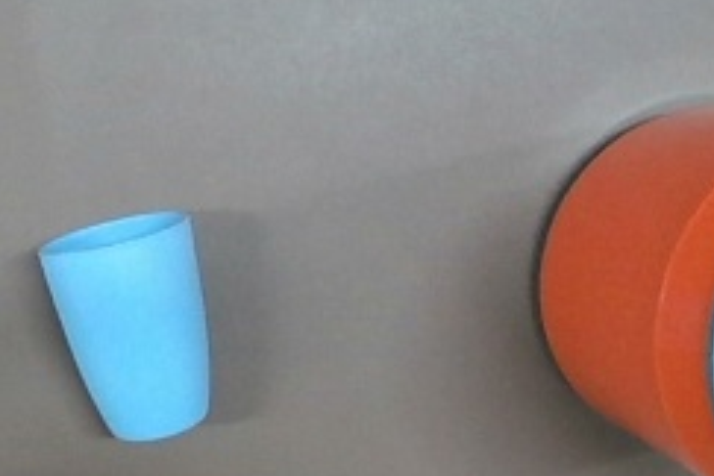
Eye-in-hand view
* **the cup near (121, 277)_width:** 7.1 centimetres
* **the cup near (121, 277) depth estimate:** 55.6 centimetres
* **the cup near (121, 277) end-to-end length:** 12.1 centimetres
